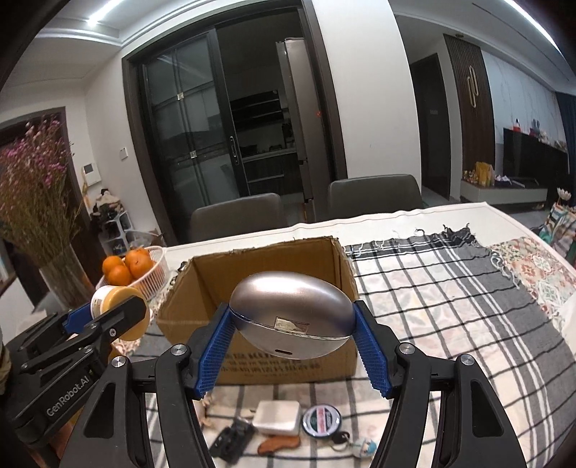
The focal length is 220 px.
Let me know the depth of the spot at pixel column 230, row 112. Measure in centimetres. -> 132 centimetres
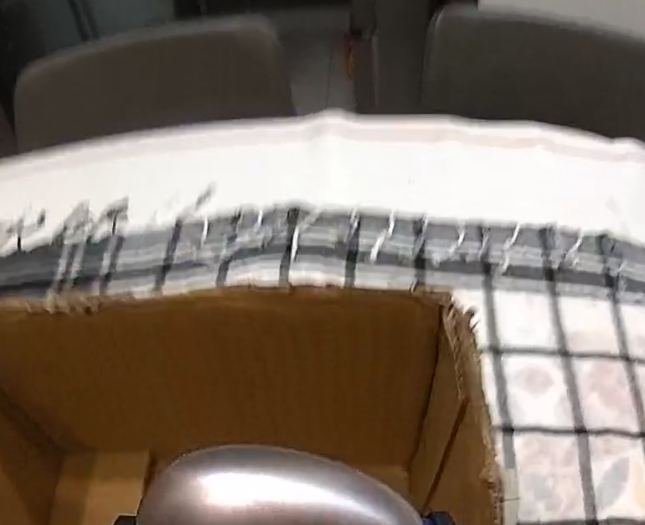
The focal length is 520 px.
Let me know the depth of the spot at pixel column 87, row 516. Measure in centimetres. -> 25 centimetres
